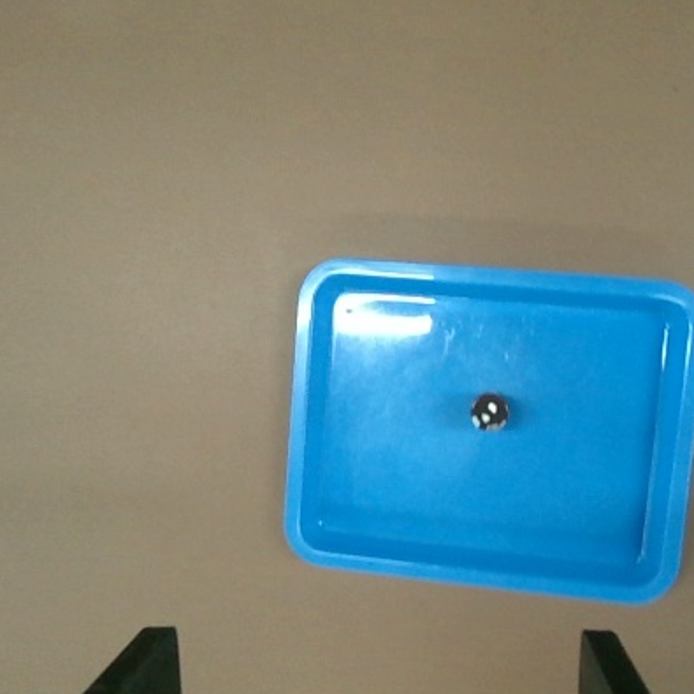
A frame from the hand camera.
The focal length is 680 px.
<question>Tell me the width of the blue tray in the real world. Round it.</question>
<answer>Width-wise, the blue tray comes in at 33cm.</answer>
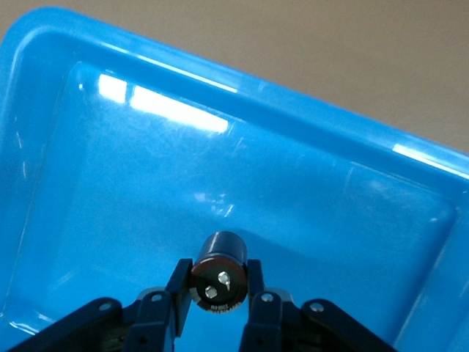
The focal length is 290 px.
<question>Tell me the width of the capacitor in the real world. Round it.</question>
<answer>Width-wise, the capacitor comes in at 3cm.</answer>
